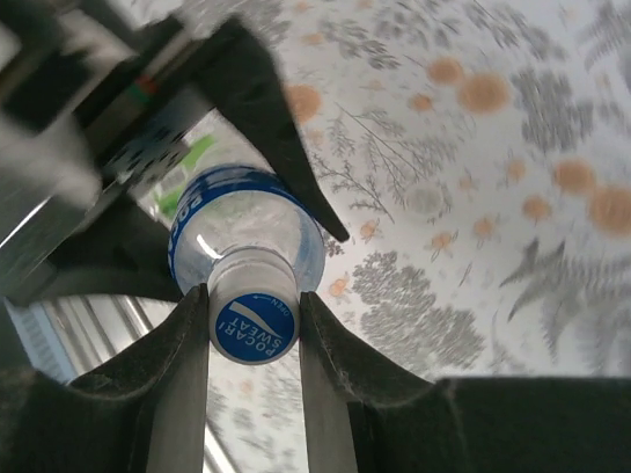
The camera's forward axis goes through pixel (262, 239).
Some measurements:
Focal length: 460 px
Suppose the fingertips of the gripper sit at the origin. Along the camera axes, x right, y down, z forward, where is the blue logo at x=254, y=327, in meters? (-0.001, 0.008, -0.011)
